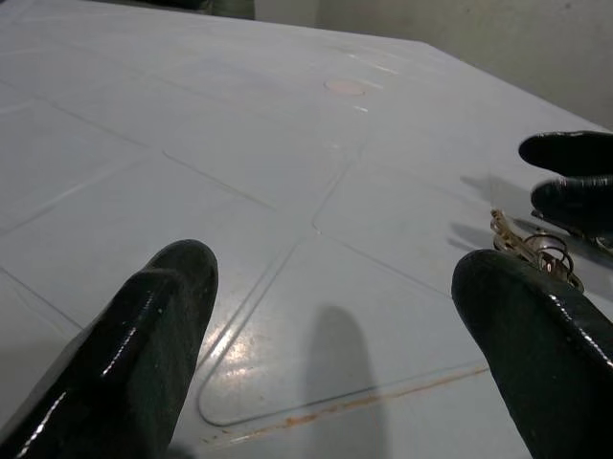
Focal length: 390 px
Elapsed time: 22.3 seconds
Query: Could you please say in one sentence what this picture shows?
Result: Dark, shiny gripper fingers are held over a pale grey surface, with a small tangle of metallic rings and links at the right.
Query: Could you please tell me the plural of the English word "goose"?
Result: Geese
Query: Which one is closer up, the point located at (532, 251) or the spot at pixel (594, 48)?
Result: point located at (532, 251)
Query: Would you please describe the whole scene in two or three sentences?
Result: A pale, glossy surface marked with thin lines fills most of the view, with an orange-brown streak near the bottom and a faint pinkish round mark farther back. Dark gripper fingers reach in from the lower left and the right, and a small bunch of metallic rings and links lies near the right edge. A plain, dull wall-like area is visible at the upper right.
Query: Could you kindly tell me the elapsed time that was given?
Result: 22.3 seconds
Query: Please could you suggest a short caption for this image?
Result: Dark gripper fingers above a pale, lined surface
